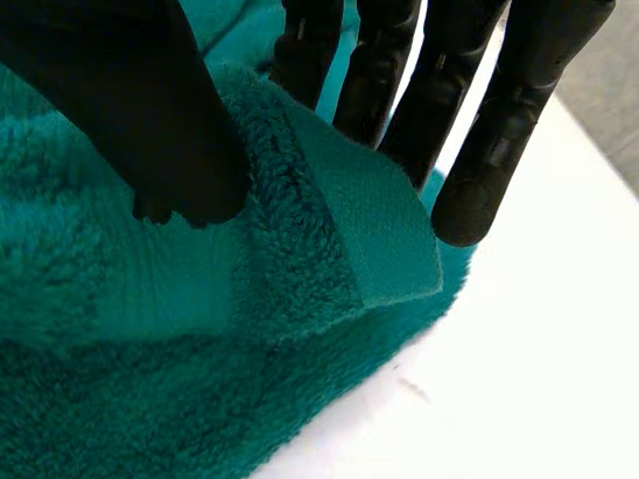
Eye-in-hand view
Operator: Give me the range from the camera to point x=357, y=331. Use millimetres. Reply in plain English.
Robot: In camera coordinates, point x=357, y=331 has a depth of 198mm.
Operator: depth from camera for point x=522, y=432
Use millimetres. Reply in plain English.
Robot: The z-distance from the camera to point x=522, y=432 is 223mm.
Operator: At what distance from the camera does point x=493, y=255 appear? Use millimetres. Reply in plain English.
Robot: From where the picture was taken, point x=493, y=255 is about 301mm away.
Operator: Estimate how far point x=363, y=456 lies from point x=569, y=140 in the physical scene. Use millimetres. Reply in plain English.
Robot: The estimated distance from point x=363, y=456 to point x=569, y=140 is 522mm.
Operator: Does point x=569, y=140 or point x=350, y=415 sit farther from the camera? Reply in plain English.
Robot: When point x=569, y=140 and point x=350, y=415 are compared by camera distance, the farther is point x=569, y=140.
